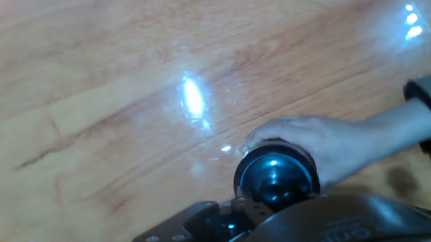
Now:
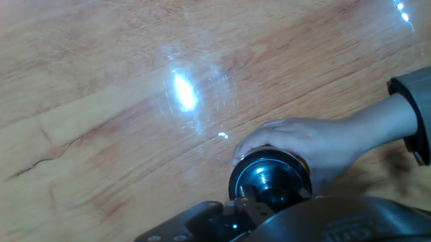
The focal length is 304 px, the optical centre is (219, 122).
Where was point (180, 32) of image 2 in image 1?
[193, 26]
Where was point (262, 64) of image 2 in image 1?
[276, 60]
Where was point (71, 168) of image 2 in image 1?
[79, 159]
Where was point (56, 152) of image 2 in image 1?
[64, 142]
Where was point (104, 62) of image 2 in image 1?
[116, 54]
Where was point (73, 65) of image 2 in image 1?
[85, 56]
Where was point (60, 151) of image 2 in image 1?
[68, 142]
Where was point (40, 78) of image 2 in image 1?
[52, 67]
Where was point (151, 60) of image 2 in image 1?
[164, 53]
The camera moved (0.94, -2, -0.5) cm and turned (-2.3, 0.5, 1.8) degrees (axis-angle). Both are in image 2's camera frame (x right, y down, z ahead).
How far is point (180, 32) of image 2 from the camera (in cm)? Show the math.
Match in image 1: (193, 26)
Lens distortion: small
With the camera's turn undone = (193, 26) rotated by (2.3, -0.5, -1.8) degrees = (187, 13)
Disparity in y = 13 − 32 = -19 px
Pixels from centre = 13 − 122 = -109 px
Depth = (focal length × move down − pixels from centre × move ahead) / disparity = (304 × (-2) − (-109) × (-0.5)) / (-19) = (-608 − 54.5) / (-19) = -662.5 / (-19) = 34.9 cm
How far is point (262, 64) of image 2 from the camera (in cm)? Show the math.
Match in image 1: (276, 60)
Lens distortion: small
With the camera's turn undone = (276, 60) rotated by (2.3, -0.5, -1.8) degrees = (272, 46)
Disparity in y = 46 − 64 = -18 px
Pixels from centre = 46 − 122 = -76 px
Depth = (focal length × move down − pixels from centre × move ahead) / disparity = (304 × (-2) − (-76) × (-0.5)) / (-18) = (-608 − 38) / (-18) = -646 / (-18) = 35.9 cm
